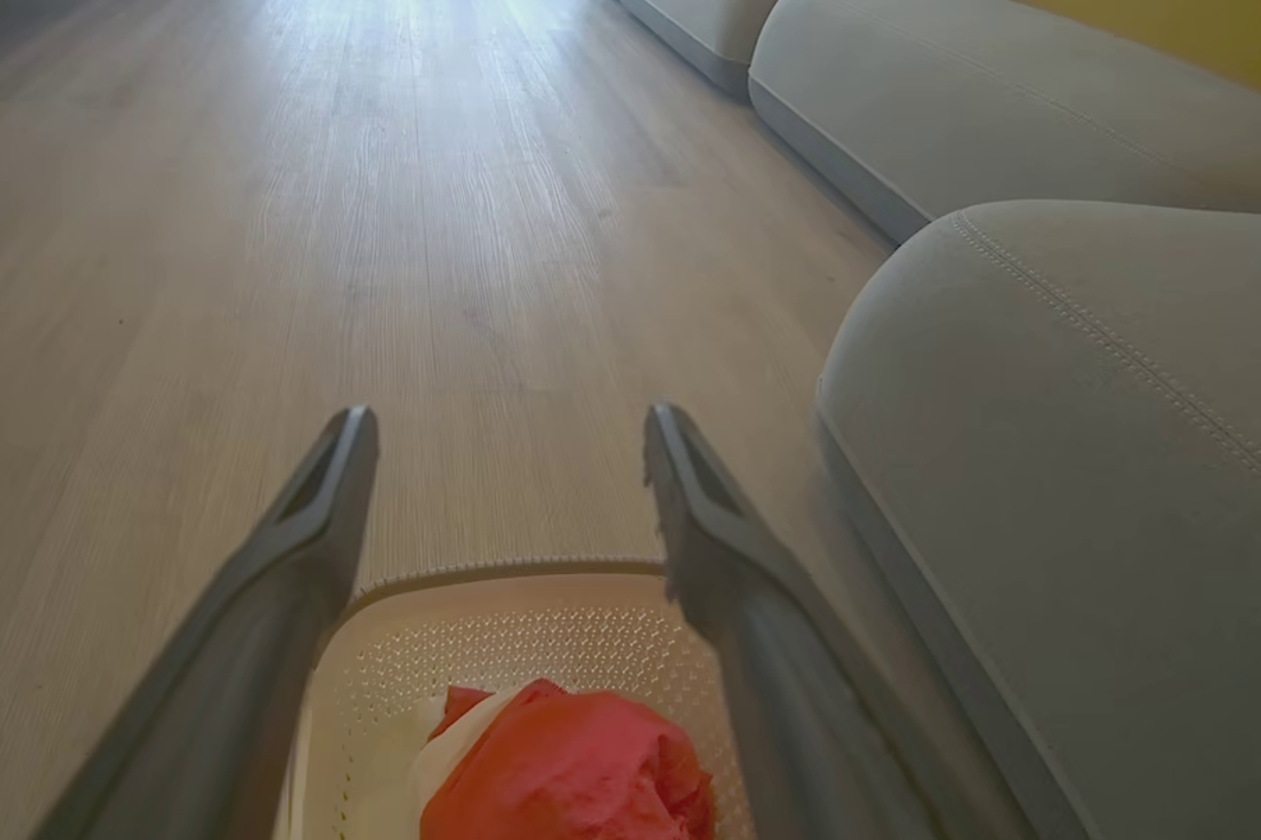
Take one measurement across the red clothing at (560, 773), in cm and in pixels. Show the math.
Actual span ≈ 16.1 cm
Endpoints: (453, 773), (705, 773)
Span in pixels = 705 - 453 = 252 px
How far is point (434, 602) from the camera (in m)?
0.462
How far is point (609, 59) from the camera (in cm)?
199.3
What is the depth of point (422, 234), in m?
1.113
